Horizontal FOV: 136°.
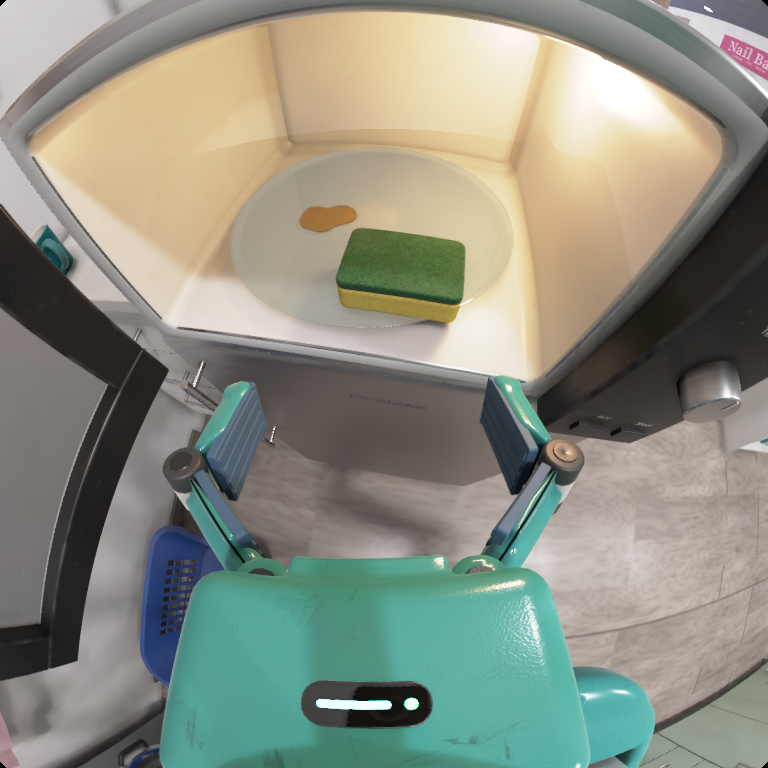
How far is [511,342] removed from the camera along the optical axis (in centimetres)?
25.7

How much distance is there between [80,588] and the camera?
0.173 m

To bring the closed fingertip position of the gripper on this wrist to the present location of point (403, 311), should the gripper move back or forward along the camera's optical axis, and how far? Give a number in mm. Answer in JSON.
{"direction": "forward", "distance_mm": 109}

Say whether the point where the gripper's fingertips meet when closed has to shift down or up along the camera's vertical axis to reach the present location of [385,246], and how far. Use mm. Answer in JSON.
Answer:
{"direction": "up", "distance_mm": 116}

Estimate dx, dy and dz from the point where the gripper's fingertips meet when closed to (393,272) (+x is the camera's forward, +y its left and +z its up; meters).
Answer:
(0.093, -0.012, 0.089)

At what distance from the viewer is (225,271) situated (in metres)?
0.288

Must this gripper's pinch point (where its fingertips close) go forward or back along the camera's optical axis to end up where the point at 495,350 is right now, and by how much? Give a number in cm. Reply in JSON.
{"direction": "forward", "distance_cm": 11.8}

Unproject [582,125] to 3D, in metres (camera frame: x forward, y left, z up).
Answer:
(0.156, -0.149, 0.194)

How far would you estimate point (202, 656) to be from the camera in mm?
34

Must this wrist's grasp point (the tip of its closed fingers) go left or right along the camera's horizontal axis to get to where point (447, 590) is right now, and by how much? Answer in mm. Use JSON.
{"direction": "right", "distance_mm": 16}

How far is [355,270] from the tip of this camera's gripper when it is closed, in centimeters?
13.2

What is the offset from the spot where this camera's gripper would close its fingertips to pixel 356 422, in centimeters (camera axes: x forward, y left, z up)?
(33.4, 3.5, -4.9)

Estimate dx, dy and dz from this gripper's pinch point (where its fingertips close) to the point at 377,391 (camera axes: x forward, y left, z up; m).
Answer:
(0.200, 0.002, 0.000)

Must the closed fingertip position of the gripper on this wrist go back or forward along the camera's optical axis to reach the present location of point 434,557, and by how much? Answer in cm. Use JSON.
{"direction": "back", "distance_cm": 7.8}

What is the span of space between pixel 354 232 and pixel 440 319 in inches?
3.98

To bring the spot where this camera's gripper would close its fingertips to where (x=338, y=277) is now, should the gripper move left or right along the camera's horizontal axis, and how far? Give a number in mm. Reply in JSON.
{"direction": "left", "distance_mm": 28}

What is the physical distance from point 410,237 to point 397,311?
6.4 centimetres

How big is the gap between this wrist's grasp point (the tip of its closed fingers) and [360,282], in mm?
121

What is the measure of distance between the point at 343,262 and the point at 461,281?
9.0 cm

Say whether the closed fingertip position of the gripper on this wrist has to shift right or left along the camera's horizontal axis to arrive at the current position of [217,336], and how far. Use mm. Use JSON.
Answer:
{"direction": "left", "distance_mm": 145}
